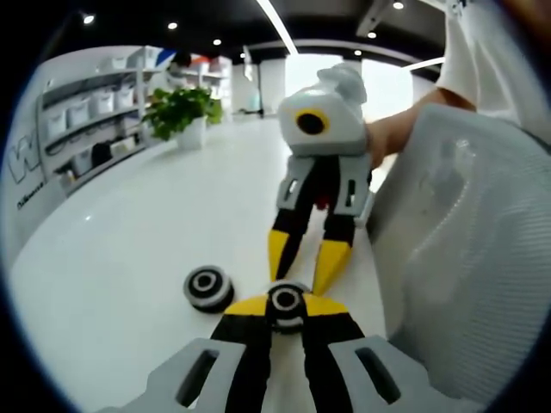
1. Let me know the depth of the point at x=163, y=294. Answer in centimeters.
The point at x=163, y=294 sits about 13.7 cm away.
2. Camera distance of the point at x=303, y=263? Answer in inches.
6.9 in, roughly.
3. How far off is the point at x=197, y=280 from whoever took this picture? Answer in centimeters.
I'd estimate 13.3 cm.
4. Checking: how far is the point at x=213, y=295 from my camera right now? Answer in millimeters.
It's about 124 mm away.
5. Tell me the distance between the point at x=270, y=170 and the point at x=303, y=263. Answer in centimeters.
Roughly 26.2 cm.
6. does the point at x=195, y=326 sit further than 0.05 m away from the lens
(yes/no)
Yes
